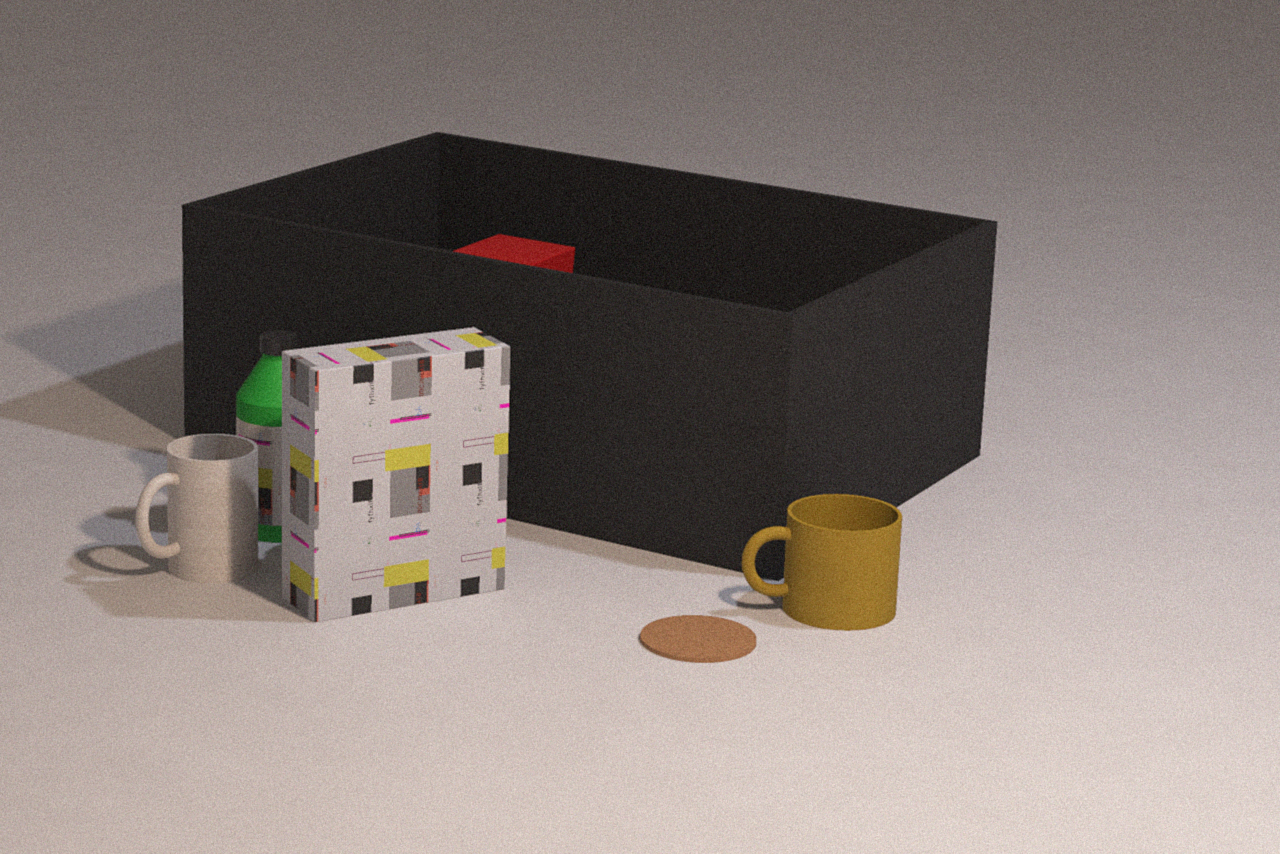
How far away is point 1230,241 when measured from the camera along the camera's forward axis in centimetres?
350.9

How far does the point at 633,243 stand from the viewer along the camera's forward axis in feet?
9.168

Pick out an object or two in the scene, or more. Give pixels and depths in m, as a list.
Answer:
- mug [835,562]: 2.226 m
- box [394,472]: 2.217 m

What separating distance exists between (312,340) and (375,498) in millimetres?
340

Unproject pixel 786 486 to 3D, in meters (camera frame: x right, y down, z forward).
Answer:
(0.116, 0.047, 2.321)

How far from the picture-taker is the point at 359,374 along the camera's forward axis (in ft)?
7.146

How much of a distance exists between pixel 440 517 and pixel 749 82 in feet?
7.291

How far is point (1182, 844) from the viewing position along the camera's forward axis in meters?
1.900

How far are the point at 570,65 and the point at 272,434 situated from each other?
7.139ft

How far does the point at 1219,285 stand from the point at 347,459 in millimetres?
1425

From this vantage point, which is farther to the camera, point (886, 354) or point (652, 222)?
point (652, 222)

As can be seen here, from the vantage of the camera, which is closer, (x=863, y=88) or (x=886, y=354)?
(x=886, y=354)

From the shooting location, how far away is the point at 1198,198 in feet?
12.228

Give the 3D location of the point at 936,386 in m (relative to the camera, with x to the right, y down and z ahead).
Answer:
(0.259, -0.035, 2.552)

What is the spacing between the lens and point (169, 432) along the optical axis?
265.2cm

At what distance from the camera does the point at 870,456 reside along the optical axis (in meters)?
2.455

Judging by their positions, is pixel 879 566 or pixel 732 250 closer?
pixel 879 566

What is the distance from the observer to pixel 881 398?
8.047 feet
